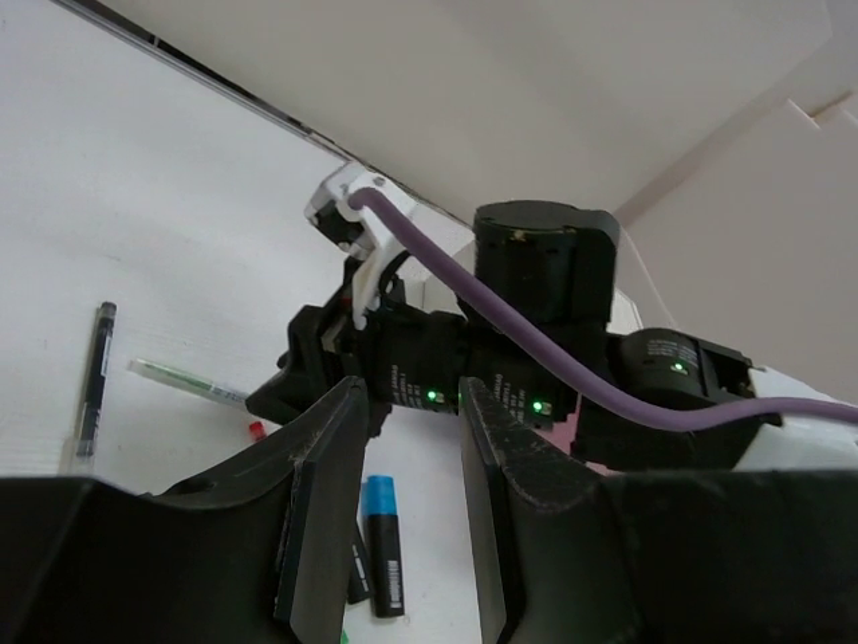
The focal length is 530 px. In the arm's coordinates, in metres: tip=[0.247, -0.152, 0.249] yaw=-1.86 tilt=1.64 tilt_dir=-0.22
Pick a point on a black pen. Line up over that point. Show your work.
Black pen: at (97, 369)
Spot straight below the gripper: (124, 598)
Error right in the picture ≈ -0.067 m
Error up in the picture ≈ 0.118 m
Picture right, in the arm's axes = (cos(yaw), sin(yaw)) = (cos(-1.86), sin(-1.86)) = (-0.285, -0.958)
Picture up, in the arm's axes = (-sin(yaw), cos(yaw)) = (0.958, -0.285)
Move = error right * picture right + error up * picture up = -0.067 * (-0.285, -0.958) + 0.118 * (0.958, -0.285) = (0.132, 0.031) m
Target = tip + move = (0.247, -0.152) + (0.132, 0.031) = (0.379, -0.121) m
Length of the move = sqrt(0.132^2 + 0.031^2) = 0.136 m
Lined up before the move (within 0.02 m)? 0.136 >= 0.02, so no
